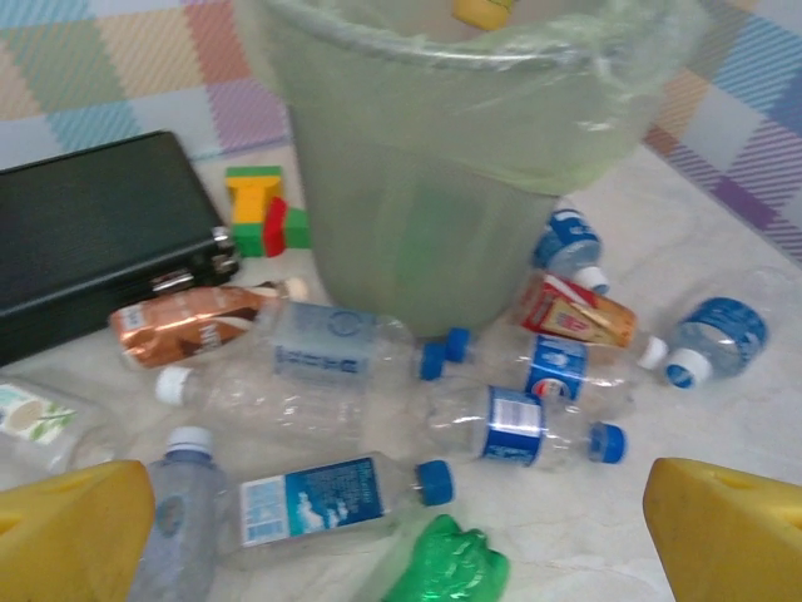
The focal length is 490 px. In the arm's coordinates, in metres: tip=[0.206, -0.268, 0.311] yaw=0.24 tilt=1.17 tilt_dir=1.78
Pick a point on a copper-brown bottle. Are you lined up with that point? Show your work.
Copper-brown bottle: pixel (188, 322)
Where the gripper would land if lowered straight down: below the image
Offset right in the image ~ -0.151 m
Offset up in the image ~ 0.218 m
Image right, in the arm's axes = (cos(yaw), sin(yaw)) = (cos(0.24), sin(0.24)) = (0.971, 0.238)
Image up, in the arm's axes = (-sin(yaw), cos(yaw)) = (-0.238, 0.971)
Move = offset right * image right + offset up * image up = -0.151 * (0.971, 0.238) + 0.218 * (-0.238, 0.971) = (-0.199, 0.176) m
Goal = tip + move = (0.206, -0.268) + (-0.199, 0.176) = (0.007, -0.092) m
Distance to move = sqrt((-0.199)**2 + 0.176**2) = 0.266 m
Lined up (within 0.02 m)? 0.266 >= 0.02, so no
